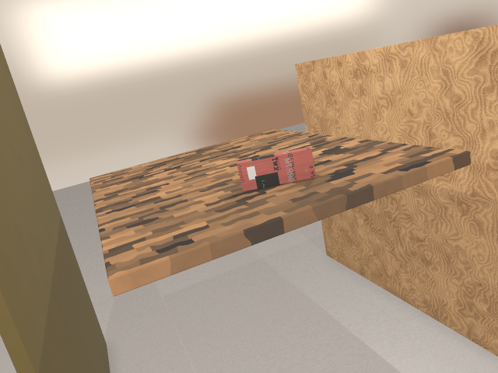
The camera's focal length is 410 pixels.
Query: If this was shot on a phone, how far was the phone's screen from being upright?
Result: 16°
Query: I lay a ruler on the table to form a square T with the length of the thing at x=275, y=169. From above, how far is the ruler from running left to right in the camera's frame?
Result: 87°
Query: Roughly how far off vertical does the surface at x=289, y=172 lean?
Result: 0°
